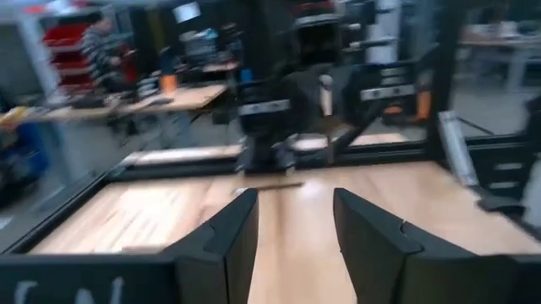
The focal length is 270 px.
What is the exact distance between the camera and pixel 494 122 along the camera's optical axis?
9.551 feet

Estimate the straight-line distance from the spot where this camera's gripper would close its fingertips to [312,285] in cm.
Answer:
24.7

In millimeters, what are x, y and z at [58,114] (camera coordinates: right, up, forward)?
(-1424, 267, 1803)

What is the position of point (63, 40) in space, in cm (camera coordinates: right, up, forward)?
(-274.0, 149.1, 355.2)

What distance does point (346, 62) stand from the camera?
25.2cm

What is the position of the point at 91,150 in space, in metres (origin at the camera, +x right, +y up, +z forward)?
(-2.023, 0.042, 3.035)

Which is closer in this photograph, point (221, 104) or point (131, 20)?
point (221, 104)

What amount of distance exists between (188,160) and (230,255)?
62.0 cm

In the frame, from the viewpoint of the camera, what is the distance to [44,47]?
3542 mm

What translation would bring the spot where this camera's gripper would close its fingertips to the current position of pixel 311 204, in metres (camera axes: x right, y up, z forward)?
(0.056, -0.066, 0.356)

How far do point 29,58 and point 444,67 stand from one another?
4.807 metres

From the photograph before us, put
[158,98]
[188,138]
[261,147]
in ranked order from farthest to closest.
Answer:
[188,138], [158,98], [261,147]

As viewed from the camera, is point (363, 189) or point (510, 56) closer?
point (363, 189)

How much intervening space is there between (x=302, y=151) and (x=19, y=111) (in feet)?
7.427

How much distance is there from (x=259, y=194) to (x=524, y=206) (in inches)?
16.26

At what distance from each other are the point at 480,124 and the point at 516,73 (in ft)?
5.285

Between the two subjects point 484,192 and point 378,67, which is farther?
point 484,192

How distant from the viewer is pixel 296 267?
1.120 ft

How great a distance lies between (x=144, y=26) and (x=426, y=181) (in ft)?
14.121

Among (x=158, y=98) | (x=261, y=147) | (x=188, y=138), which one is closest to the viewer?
(x=261, y=147)

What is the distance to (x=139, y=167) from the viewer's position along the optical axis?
25.06 inches

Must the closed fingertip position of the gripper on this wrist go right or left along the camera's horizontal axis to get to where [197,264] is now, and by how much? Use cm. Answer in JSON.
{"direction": "left", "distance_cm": 2.3}

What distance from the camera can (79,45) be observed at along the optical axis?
3431mm

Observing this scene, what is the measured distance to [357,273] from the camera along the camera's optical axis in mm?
83

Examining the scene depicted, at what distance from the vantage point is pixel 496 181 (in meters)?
0.576

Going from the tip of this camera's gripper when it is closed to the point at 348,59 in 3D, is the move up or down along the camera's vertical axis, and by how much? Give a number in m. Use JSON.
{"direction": "up", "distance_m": 0.108}

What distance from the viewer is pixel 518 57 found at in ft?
12.034
